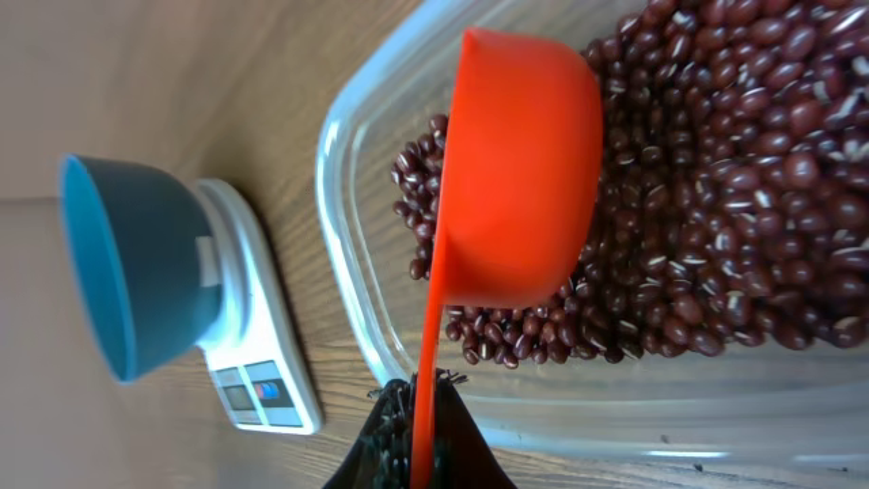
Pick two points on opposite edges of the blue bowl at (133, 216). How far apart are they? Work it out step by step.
Actual size ≈ 13.6 cm
Edge pixels: (120, 163), (171, 359)
Apparent size = sqrt((171 - 120)^2 + (359 - 163)^2) = 203 px
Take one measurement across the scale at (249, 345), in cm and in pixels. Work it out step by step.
Actual size ≈ 20.9 cm
Edge pixels: (197, 184), (276, 432)
Apparent size = sqrt((276 - 197)^2 + (432 - 184)^2) = 260 px
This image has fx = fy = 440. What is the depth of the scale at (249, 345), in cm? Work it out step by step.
Depth = focal length * actual size / apparent size = 440 * 20.9 / 260 = 35.4 cm
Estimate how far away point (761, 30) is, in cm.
9.9
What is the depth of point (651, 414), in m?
0.165
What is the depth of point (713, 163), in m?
0.115
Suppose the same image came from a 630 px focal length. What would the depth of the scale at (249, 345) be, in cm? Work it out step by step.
Depth = focal length * actual size / apparent size = 630 * 20.9 / 260 = 50.6 cm
